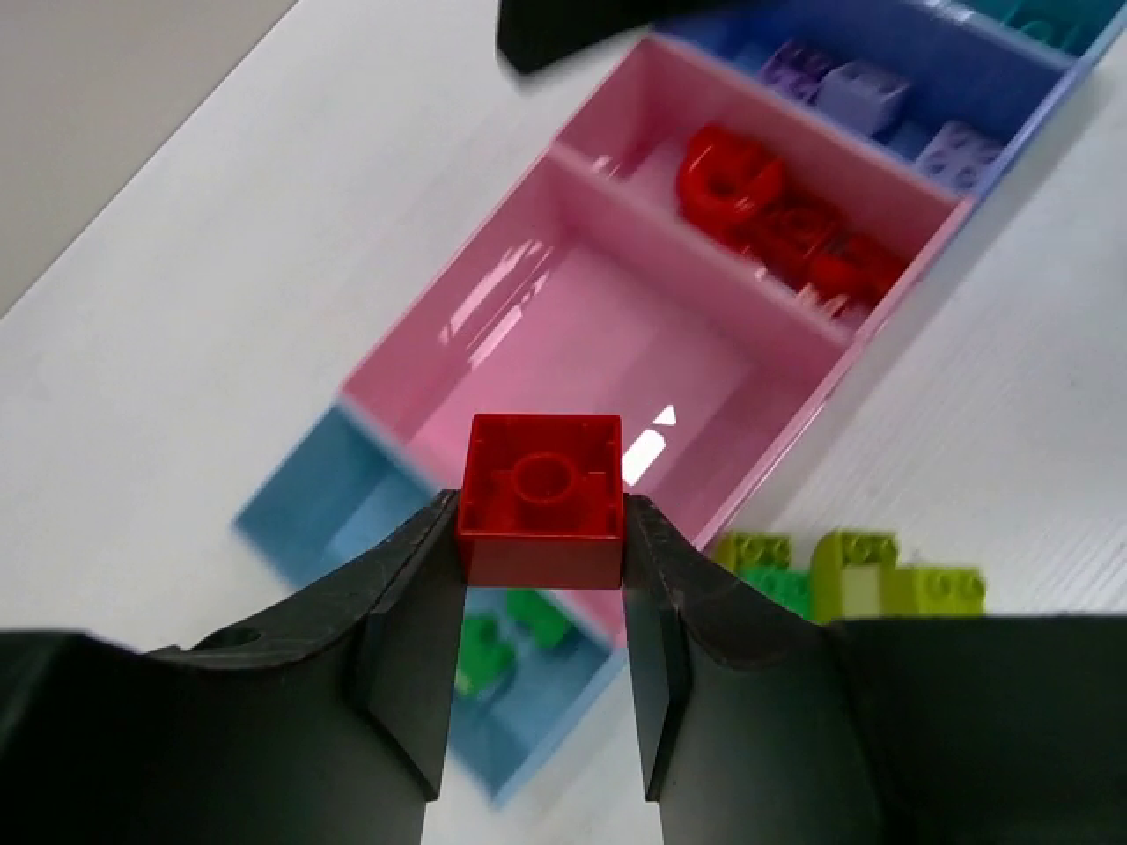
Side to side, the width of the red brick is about 31 mm.
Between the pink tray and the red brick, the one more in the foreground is the red brick.
